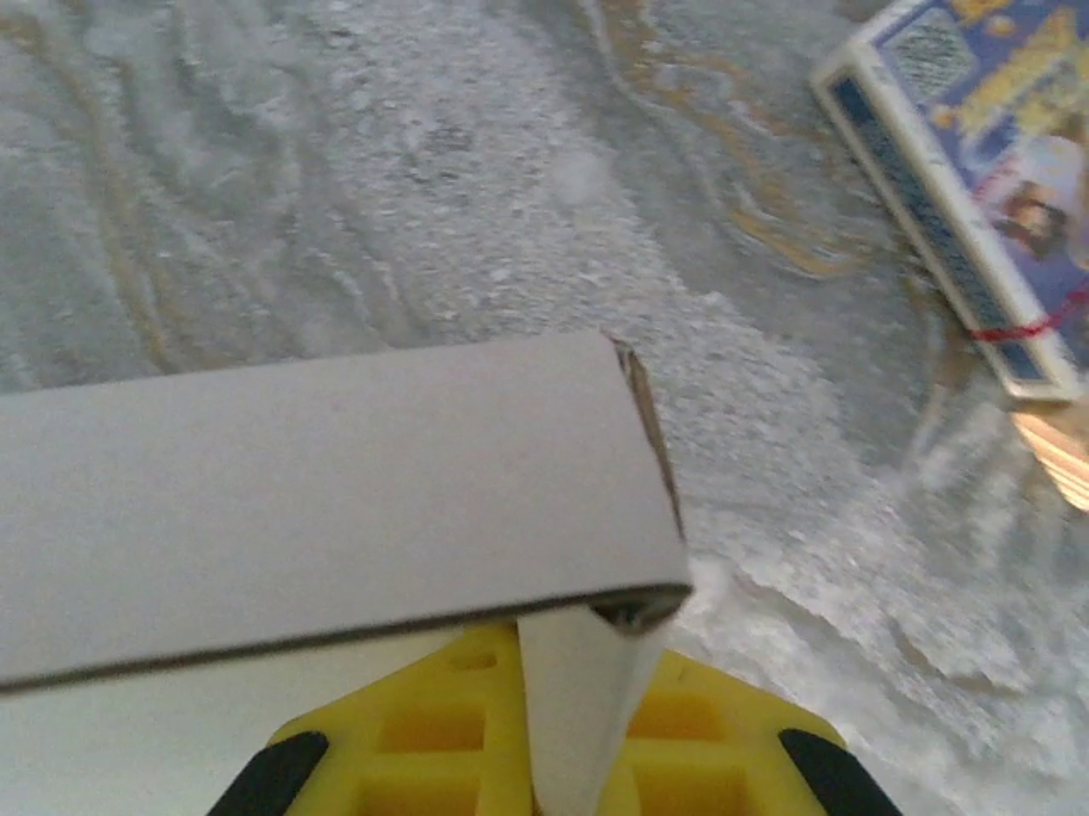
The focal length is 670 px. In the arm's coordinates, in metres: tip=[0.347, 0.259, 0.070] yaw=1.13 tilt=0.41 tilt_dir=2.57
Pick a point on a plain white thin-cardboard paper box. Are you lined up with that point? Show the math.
Plain white thin-cardboard paper box: at (216, 534)
Where the gripper would land: (538, 559)
Offset right in the image ~ -0.025 m
Offset up in the image ~ 0.029 m
Image right, in the arm's axes = (cos(yaw), sin(yaw)) = (cos(1.13), sin(1.13)) = (0.427, 0.904)
Image up, in the arm's axes = (-sin(yaw), cos(yaw)) = (-0.904, 0.427)
Move = offset right * image right + offset up * image up = -0.025 * (0.427, 0.904) + 0.029 * (-0.904, 0.427) = (-0.037, -0.010) m
Target = tip + move = (0.347, 0.259) + (-0.037, -0.010) = (0.310, 0.249) m
Length of the move = sqrt((-0.037)**2 + (-0.010)**2) = 0.038 m
Lined up (within 0.02 m)? 0.038 >= 0.02, so no
